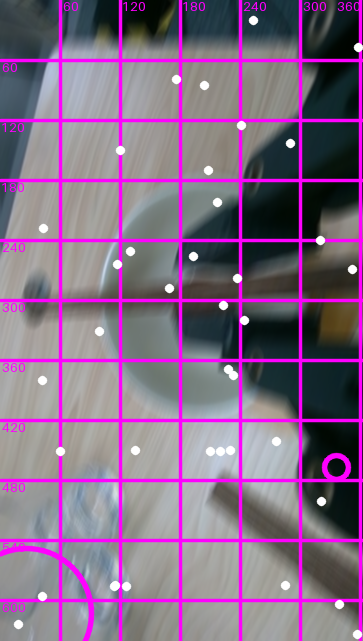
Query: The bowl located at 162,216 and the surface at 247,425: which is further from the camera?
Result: the surface at 247,425
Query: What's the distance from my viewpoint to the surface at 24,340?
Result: 36.1 cm
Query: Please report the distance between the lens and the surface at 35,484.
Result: 35.3 cm
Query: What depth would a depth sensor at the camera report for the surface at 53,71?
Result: 33.3 cm
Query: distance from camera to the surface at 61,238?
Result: 32.7 cm
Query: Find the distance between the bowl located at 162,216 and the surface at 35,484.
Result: 32.2 cm
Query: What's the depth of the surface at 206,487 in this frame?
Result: 24.0 cm
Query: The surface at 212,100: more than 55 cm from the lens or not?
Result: no
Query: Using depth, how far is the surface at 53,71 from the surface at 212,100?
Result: 20.6 cm
